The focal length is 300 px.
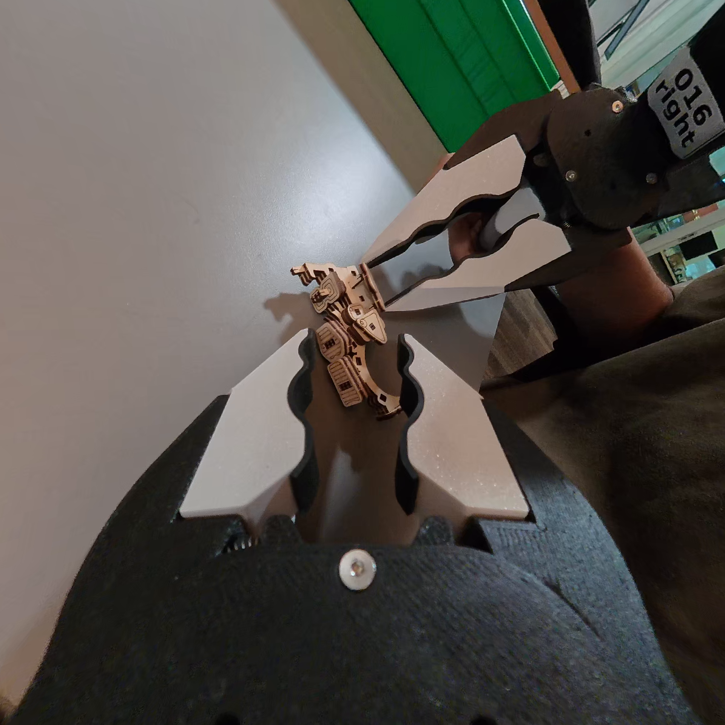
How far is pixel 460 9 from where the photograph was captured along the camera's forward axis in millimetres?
275

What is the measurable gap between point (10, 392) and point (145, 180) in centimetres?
9.7

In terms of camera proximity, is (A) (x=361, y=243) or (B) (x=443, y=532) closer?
(B) (x=443, y=532)

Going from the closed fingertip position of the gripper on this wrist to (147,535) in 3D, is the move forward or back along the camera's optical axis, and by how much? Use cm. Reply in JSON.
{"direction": "back", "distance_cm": 9.4}

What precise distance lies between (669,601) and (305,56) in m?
0.412

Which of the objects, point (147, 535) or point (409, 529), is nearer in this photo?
point (147, 535)

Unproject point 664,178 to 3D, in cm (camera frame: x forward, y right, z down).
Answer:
(15.6, 15.5, -9.4)

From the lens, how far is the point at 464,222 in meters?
0.212

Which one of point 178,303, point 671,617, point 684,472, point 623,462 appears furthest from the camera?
point 623,462

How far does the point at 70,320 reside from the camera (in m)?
0.102

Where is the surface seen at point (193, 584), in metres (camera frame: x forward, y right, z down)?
(0.048, -0.027, 0.035)

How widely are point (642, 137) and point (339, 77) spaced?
0.229 metres

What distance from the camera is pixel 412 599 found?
4.7cm

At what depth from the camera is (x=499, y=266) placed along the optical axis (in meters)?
0.158

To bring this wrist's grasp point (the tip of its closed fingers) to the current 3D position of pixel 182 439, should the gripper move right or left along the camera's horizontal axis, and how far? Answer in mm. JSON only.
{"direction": "left", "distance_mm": 46}

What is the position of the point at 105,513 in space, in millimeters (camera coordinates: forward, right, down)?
(94, -79, 46)

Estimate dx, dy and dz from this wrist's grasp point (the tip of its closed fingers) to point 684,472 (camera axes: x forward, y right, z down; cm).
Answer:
(2.3, 18.6, 7.8)

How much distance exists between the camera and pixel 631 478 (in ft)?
0.625

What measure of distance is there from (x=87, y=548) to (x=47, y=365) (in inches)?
2.23

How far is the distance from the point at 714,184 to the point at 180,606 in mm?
2148

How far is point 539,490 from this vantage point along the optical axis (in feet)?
0.219

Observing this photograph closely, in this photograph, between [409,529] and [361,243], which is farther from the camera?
[361,243]

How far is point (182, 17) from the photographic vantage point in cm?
17.0

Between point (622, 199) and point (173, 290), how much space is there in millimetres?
219

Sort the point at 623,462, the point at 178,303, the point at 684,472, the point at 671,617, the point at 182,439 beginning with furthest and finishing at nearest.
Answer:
the point at 623,462, the point at 684,472, the point at 671,617, the point at 178,303, the point at 182,439

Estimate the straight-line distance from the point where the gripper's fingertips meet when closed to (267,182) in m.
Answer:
0.105

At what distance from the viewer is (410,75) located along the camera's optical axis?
32.7 centimetres
